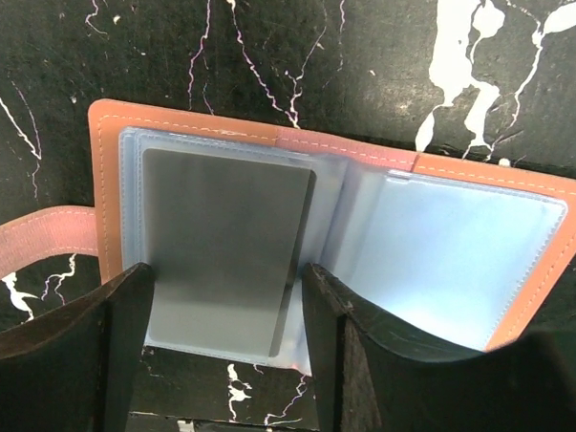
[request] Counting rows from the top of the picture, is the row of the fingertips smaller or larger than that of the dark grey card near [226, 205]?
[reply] larger
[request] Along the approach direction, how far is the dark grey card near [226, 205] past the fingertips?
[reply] 10 mm
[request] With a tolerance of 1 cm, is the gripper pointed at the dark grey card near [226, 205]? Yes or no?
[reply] no
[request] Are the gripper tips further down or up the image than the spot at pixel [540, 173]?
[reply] down
